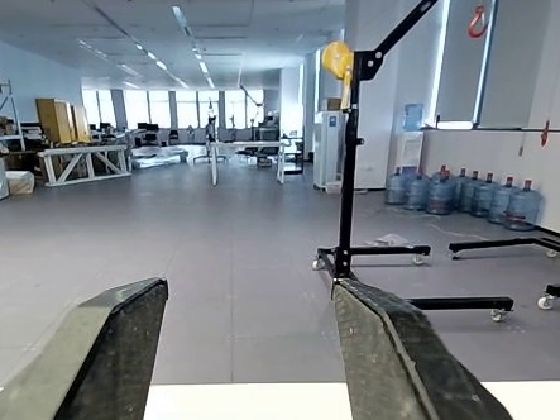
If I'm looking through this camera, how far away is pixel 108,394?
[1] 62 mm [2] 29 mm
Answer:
[1]
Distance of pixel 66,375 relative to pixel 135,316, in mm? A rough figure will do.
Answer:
22 mm.
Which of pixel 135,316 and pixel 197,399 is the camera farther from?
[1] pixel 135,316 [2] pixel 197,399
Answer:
[2]
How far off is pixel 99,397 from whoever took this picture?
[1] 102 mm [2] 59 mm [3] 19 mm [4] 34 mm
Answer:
[2]
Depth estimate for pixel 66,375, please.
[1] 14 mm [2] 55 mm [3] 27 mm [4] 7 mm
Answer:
[2]
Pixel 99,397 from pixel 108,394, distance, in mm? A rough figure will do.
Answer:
3 mm.
